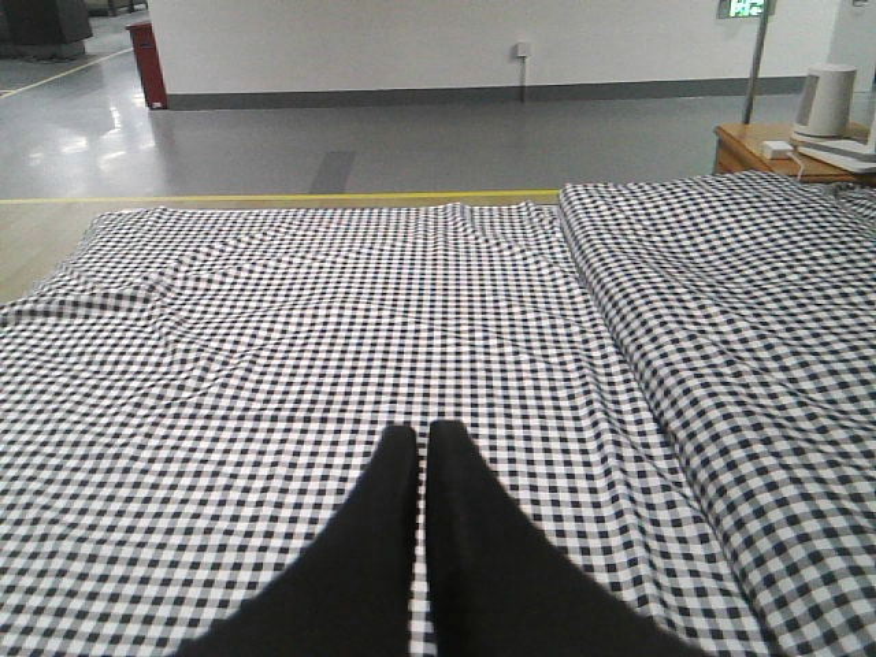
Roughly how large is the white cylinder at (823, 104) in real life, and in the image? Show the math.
True span ≈ 18.3 cm
Endpoints: (818, 137), (830, 65)
Span in the image = √((830 − 818)² + (137 − 65)²) = 73 px
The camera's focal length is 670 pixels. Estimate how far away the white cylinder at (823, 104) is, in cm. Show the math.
Distance from the camera = focal length × true span ÷ span in the image = 670 × 18.3 ÷ 73 = 168.0 cm
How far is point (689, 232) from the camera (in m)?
1.164
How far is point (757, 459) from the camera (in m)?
0.648
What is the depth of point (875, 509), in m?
0.575
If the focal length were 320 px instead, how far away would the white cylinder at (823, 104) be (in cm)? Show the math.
Distance from the camera = focal length × true span ÷ span in the image = 320 × 18.3 ÷ 73 = 80.2 cm
